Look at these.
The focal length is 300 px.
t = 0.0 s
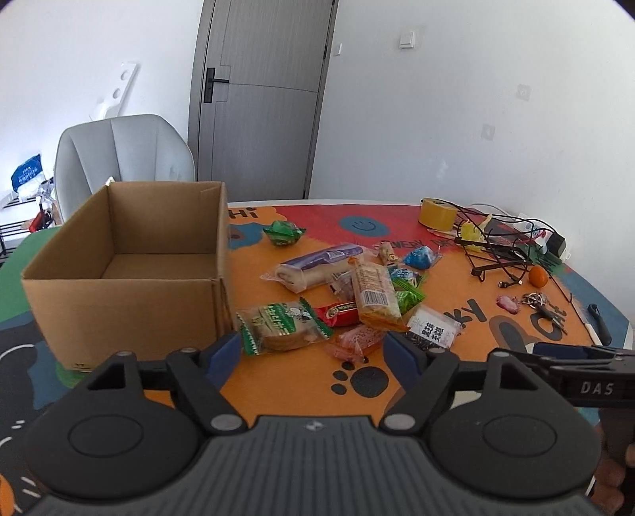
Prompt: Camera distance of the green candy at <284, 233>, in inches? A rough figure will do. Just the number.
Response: 15

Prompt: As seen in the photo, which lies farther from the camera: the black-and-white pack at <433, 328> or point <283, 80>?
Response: point <283, 80>

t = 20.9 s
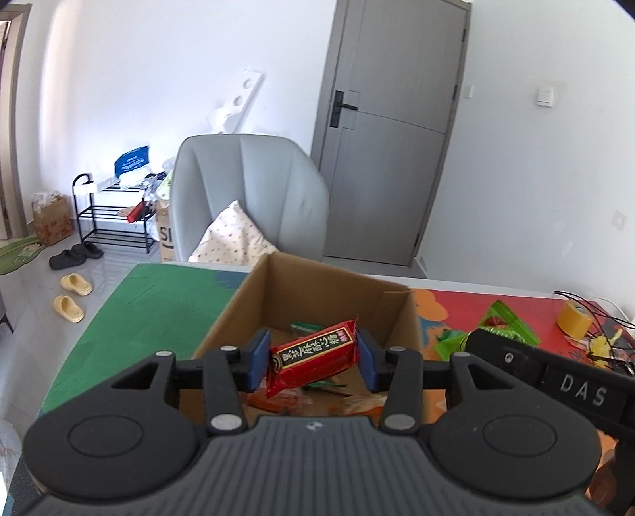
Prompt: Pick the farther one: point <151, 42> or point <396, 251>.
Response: point <396, 251>

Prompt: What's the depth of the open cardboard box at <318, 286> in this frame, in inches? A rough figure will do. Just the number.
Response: 12

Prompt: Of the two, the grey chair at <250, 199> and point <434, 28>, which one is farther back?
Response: point <434, 28>

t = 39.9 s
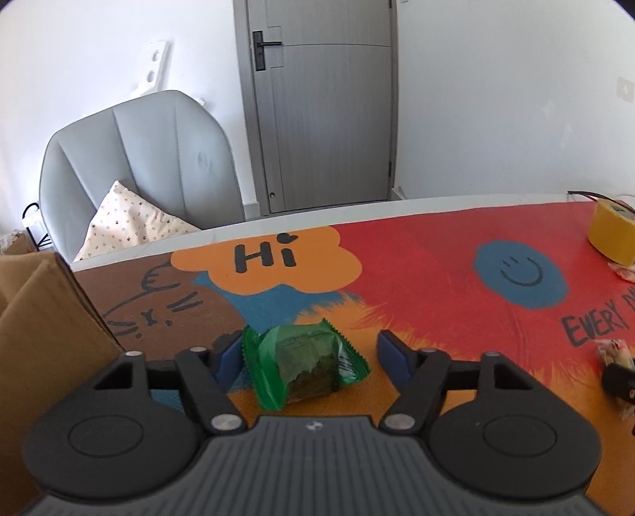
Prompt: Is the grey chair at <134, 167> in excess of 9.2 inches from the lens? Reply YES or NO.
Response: YES.

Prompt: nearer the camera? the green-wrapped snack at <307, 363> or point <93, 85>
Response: green-wrapped snack at <307, 363>

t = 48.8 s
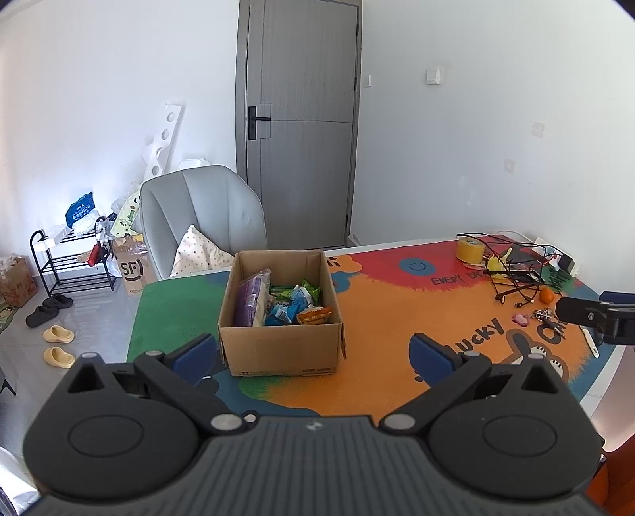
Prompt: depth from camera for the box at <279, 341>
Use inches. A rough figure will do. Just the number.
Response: 14

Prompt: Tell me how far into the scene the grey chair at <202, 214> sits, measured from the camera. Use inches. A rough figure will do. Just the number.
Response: 38

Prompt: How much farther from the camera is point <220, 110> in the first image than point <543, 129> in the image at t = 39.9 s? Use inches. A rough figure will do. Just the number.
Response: 39

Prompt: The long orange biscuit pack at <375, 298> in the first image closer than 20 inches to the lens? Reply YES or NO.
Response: YES.

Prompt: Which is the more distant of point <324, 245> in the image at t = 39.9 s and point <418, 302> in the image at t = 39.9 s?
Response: point <324, 245> in the image at t = 39.9 s

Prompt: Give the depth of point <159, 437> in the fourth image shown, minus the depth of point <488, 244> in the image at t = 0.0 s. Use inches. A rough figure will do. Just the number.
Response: -18

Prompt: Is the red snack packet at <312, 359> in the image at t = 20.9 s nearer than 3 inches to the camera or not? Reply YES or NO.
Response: NO.

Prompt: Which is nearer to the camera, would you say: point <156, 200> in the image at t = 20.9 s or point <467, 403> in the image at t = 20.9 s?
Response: point <467, 403> in the image at t = 20.9 s

